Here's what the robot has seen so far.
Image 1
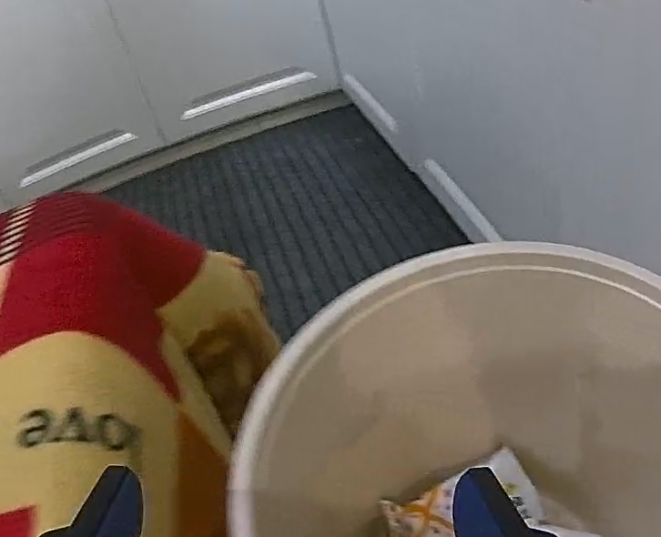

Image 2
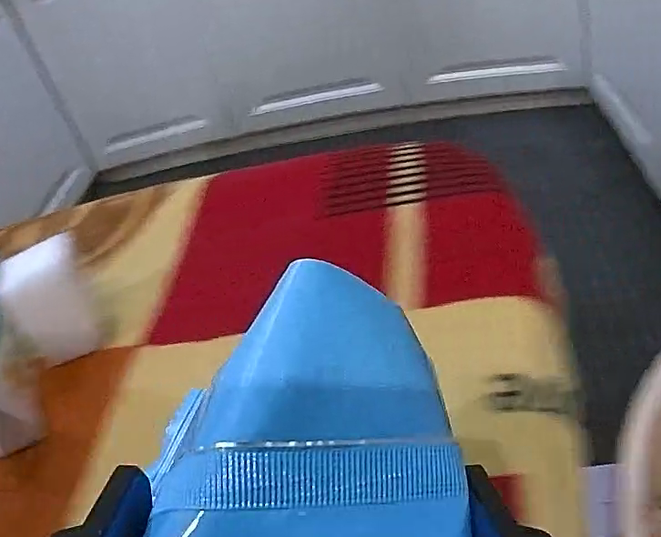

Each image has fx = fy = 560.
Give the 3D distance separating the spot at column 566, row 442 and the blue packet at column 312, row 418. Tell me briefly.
Around 13.6 centimeters, point to point.
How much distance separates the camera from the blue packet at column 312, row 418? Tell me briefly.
9.9 centimeters from the camera.
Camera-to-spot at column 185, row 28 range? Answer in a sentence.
It's 128.0 centimeters away.
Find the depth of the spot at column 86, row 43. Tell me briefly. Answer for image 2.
Looks like 129.9 centimeters.
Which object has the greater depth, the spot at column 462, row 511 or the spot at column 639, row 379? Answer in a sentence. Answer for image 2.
The spot at column 639, row 379 is further.
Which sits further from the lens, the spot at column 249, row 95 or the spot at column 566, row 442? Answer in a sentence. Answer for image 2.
It would be the spot at column 249, row 95.
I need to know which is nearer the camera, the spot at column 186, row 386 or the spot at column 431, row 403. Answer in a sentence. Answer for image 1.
The closer one is the spot at column 186, row 386.
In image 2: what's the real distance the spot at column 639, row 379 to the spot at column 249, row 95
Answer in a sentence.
It's about 112.7 centimeters.
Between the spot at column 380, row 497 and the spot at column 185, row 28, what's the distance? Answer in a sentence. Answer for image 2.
They're about 139.9 centimeters apart.
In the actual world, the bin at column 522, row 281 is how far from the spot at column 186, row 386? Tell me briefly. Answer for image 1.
Straight line: 20.7 centimeters.
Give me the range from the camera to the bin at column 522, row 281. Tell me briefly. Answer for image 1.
31.7 centimeters or so.
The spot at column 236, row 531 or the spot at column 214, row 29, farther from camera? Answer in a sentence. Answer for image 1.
The spot at column 214, row 29 is the farther one.
